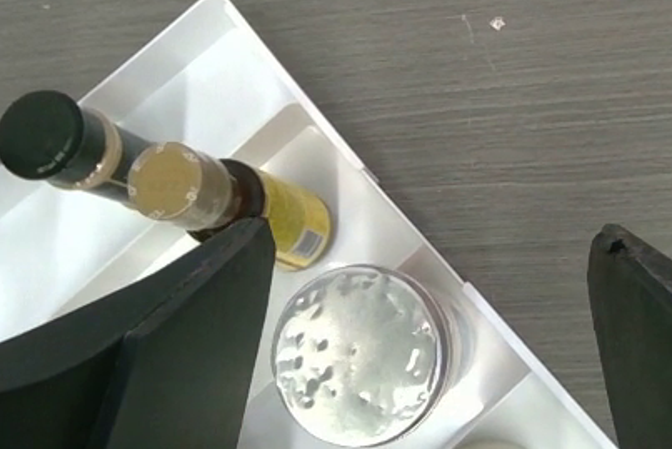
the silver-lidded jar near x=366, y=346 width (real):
5.7cm
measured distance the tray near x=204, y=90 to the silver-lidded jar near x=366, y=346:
24.4cm
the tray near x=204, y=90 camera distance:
42.3cm
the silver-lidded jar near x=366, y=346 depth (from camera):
23.1cm
